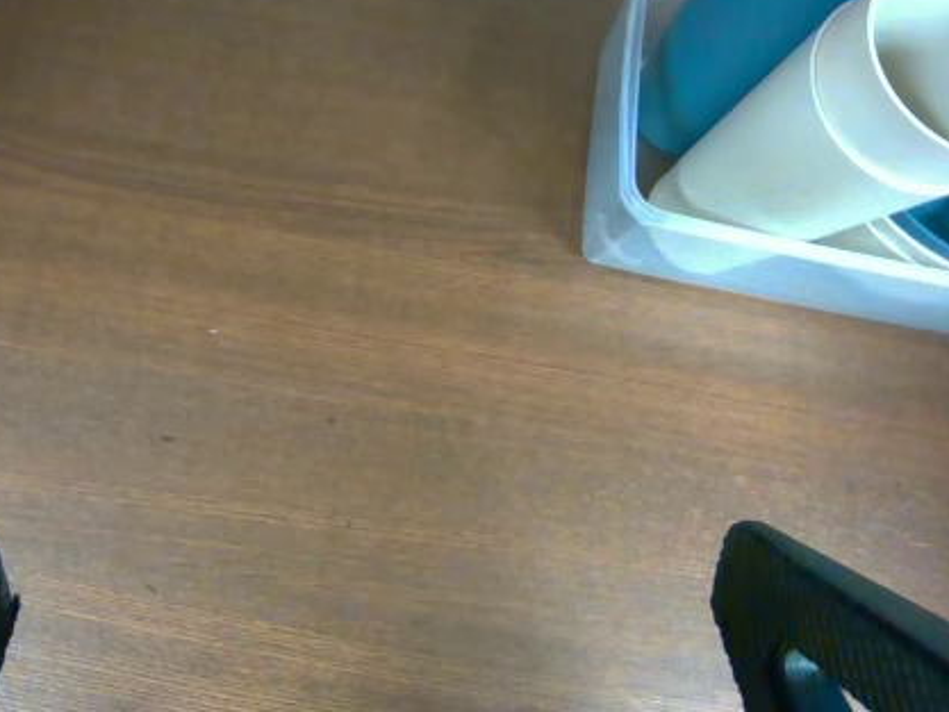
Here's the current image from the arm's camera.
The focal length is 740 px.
Which way is the container near 649,242 from the gripper, left or right?
Right.

How far does the hand need to go straight ahead to be even with the container near 649,242? A rough figure will do.
30cm.

